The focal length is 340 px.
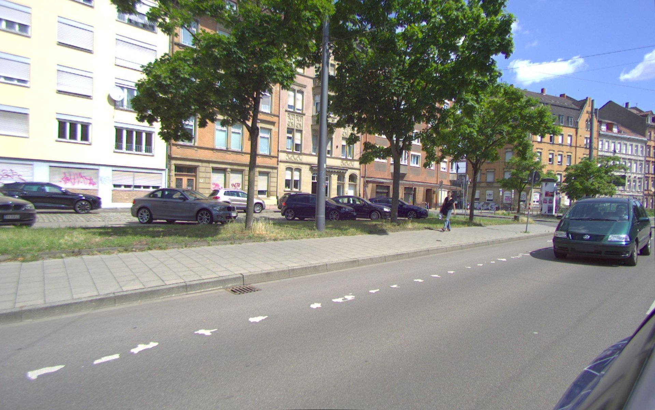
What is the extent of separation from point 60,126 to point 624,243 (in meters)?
31.5

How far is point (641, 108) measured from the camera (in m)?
75.9

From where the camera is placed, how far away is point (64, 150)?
2033 cm

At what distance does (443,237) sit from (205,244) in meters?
8.18

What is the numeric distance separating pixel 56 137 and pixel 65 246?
899 inches

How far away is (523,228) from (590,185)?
20.8 meters

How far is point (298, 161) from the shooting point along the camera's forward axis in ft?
104

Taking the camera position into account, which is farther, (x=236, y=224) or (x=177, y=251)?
(x=236, y=224)

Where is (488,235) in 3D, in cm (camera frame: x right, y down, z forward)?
(683, 135, 1398)

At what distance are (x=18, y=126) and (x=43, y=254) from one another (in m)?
17.8

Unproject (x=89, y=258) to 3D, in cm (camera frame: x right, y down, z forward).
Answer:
(-462, 108, 669)

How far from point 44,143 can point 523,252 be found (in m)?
24.7

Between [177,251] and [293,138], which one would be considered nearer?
[177,251]

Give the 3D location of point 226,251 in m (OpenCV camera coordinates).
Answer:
(-2.26, 1.13, 7.86)

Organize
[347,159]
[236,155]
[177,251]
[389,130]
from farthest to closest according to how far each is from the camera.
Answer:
[347,159], [236,155], [389,130], [177,251]

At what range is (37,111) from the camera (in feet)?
63.9

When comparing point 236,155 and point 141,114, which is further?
point 236,155

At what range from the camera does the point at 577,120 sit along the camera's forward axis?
200 feet

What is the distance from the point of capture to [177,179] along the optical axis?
25120 mm

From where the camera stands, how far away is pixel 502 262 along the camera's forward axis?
8571 mm

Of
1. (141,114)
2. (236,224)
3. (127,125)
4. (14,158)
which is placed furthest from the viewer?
(127,125)

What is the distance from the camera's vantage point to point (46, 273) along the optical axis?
5.55m

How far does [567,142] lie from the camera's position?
60.0 metres
